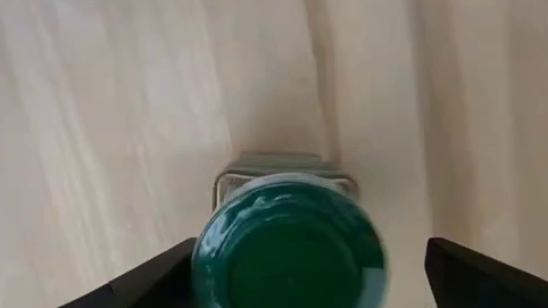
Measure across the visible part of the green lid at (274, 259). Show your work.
Actual size: about 4.4 cm
Edges: (191, 259), (387, 259)
Size in pixels = 387 - 191 = 196 px
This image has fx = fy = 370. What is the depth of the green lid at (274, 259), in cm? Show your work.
Depth = focal length * actual size / size in pixels = 370 * 4.4 / 196 = 8.3 cm
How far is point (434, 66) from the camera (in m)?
0.18
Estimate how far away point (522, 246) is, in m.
0.20
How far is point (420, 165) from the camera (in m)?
0.19
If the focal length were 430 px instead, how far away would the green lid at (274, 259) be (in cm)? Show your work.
Depth = focal length * actual size / size in pixels = 430 * 4.4 / 196 = 9.7 cm
